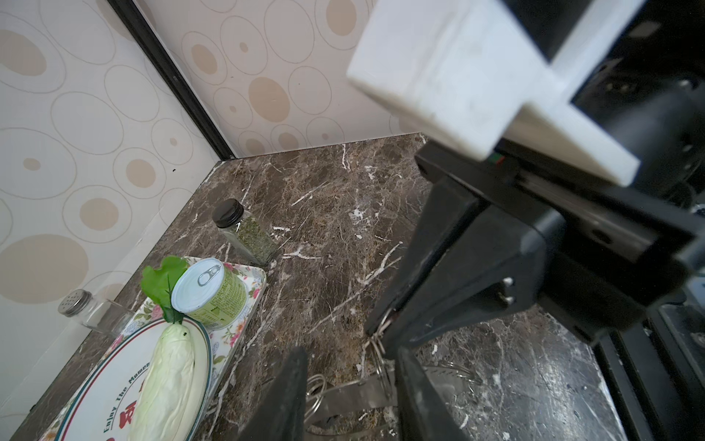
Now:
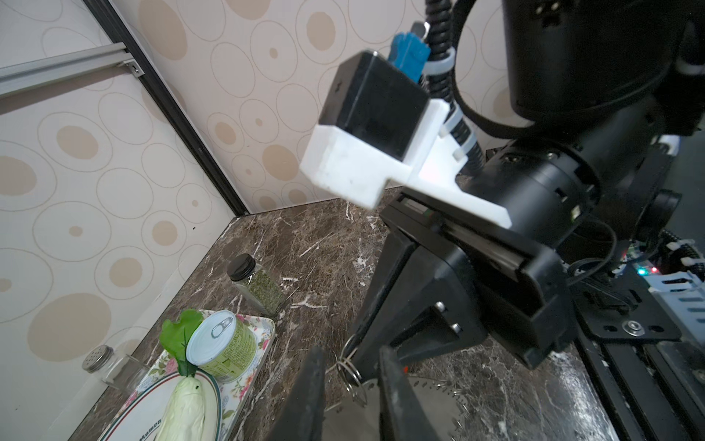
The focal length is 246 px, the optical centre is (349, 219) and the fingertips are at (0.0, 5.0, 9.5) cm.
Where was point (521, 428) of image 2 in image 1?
[515, 381]
